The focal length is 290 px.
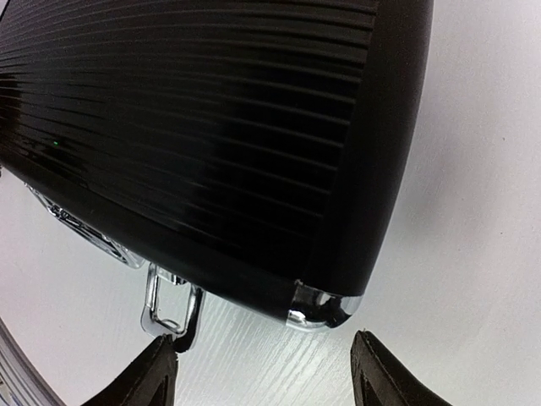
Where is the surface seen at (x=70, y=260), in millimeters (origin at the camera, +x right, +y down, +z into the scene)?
(-142, 42, 178)

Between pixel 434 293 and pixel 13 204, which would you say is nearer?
pixel 434 293

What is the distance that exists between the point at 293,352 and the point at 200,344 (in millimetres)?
52

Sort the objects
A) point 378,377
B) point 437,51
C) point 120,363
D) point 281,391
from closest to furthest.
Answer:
point 378,377 → point 437,51 → point 281,391 → point 120,363

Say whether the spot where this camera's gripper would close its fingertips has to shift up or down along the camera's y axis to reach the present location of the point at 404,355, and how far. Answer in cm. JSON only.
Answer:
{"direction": "down", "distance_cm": 1.9}

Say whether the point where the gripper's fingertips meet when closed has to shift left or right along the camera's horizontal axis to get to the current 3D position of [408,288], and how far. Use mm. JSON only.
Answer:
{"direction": "right", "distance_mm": 64}

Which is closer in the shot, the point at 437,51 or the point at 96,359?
the point at 437,51

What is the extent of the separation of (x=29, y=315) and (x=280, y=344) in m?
0.255

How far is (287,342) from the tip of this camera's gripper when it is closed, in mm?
41

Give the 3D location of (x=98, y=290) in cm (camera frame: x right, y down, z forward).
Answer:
(-11.2, 5.9, 16.9)

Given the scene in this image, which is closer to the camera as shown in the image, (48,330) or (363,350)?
(363,350)

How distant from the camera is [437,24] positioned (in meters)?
0.107

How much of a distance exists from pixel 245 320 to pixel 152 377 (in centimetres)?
7.0

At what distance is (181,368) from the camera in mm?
149

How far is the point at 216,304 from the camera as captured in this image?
0.141 meters

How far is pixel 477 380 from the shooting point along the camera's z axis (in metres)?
0.100

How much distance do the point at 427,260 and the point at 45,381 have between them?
36.1cm

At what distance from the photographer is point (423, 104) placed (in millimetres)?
111

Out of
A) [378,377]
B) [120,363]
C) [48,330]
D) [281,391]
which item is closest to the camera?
[378,377]

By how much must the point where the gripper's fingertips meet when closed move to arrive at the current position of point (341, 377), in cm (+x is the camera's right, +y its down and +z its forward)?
(3.8, 3.3, 2.8)

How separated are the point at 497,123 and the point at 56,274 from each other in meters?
0.300

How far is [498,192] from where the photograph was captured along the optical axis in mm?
101

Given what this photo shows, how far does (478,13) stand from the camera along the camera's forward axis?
99 mm

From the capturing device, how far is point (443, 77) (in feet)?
0.354

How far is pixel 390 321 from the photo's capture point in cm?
11.6

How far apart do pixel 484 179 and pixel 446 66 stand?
55mm

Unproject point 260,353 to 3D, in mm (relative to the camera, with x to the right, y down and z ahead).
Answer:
(-2, 75, 134)
